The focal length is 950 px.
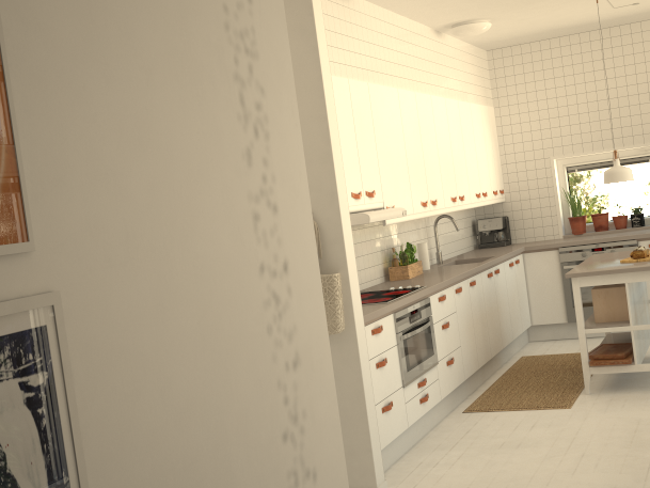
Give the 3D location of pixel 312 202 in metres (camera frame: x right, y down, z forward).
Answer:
(-0.07, -0.22, 4.98)

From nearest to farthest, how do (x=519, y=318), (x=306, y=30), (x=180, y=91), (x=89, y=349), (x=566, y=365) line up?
(x=89, y=349), (x=180, y=91), (x=306, y=30), (x=566, y=365), (x=519, y=318)

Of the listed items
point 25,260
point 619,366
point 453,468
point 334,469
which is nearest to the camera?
point 25,260

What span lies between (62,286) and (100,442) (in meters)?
0.21

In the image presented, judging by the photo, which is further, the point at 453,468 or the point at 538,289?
the point at 538,289

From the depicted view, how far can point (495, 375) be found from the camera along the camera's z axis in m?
7.71

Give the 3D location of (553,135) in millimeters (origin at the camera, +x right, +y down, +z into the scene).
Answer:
(2262, -1078, 9317)

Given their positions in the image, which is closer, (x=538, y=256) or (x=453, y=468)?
(x=453, y=468)

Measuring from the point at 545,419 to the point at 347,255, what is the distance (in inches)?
80.1

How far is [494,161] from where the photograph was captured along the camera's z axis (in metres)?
9.31

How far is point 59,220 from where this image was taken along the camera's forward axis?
1.19m

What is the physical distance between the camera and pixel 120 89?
134 cm

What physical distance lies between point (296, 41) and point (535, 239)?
204 inches

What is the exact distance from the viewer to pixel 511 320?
830 centimetres

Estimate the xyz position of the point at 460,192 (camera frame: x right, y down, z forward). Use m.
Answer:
(1.16, -0.44, 8.06)

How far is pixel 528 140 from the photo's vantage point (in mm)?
9421

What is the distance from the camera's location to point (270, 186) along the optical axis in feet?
5.66

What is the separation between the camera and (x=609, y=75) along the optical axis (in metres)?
9.06

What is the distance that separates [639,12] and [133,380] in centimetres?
804

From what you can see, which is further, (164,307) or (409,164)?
(409,164)

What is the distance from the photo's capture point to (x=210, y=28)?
1589 mm

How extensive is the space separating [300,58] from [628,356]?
3281 mm

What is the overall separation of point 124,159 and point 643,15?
8.15 meters
